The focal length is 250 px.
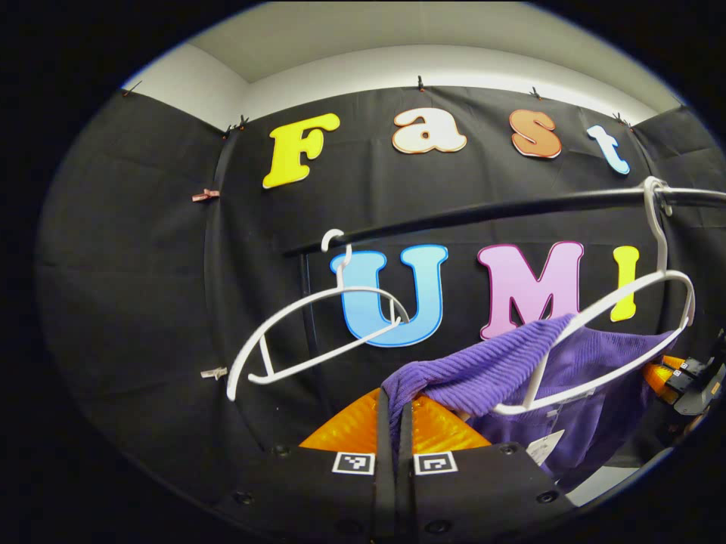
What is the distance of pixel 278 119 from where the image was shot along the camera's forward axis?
77.7cm

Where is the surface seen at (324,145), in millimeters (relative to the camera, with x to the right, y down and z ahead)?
(-148, -489, 719)

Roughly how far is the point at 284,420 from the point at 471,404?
1019mm

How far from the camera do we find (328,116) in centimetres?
71.6

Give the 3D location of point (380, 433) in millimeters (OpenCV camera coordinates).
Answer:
(5, 79, 82)

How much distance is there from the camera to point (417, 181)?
2.125ft

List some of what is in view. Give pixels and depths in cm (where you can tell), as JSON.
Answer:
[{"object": "black rail", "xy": [514, 208], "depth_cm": 17.1}, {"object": "purple ribbed garment", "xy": [514, 371], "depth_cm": 10.8}, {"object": "black cloth wall", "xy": [152, 264]}, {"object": "white hanger", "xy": [594, 310]}]

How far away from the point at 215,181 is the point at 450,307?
105.3 cm

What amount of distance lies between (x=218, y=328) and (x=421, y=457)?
96.7 cm

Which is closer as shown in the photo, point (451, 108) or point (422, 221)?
point (422, 221)

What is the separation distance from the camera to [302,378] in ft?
2.556

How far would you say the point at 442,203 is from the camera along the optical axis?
631 millimetres

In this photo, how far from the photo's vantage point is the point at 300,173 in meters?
0.733

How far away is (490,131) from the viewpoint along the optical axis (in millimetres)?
591

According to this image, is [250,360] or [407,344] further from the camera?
[250,360]

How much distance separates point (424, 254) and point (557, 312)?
458 mm

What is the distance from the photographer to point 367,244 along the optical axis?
0.688 meters

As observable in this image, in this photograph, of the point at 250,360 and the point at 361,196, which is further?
the point at 250,360
